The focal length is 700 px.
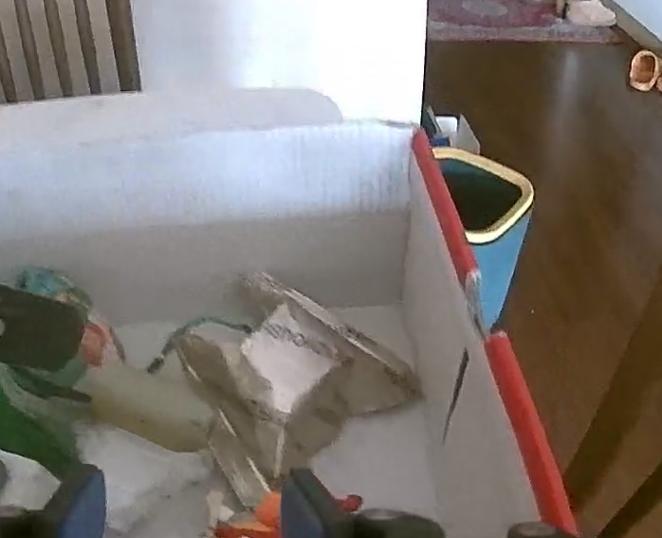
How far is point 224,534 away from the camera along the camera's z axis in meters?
0.25

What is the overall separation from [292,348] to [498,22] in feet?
8.29

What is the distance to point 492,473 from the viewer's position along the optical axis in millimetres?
223

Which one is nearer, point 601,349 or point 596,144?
point 601,349

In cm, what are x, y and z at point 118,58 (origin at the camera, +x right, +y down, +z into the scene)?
(-35.0, -36.4, 112.5)

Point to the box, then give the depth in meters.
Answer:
(137, 203), 0.316 meters

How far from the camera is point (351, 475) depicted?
301 mm

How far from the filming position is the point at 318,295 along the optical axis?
0.36 meters

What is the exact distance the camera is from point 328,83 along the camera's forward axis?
53.30 inches

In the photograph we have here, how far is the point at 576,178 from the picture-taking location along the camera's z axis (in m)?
1.82

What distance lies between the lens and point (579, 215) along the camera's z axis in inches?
67.22

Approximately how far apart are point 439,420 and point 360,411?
0.133 feet

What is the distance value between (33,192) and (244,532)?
17.9 cm

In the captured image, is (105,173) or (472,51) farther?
(472,51)

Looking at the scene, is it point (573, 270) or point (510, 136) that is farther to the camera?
point (510, 136)

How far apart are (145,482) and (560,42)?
2.60m

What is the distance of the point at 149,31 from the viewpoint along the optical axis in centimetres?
121.4

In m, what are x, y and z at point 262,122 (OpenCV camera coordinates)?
(-0.049, -0.109, 0.517)

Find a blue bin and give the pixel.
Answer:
(493,222)
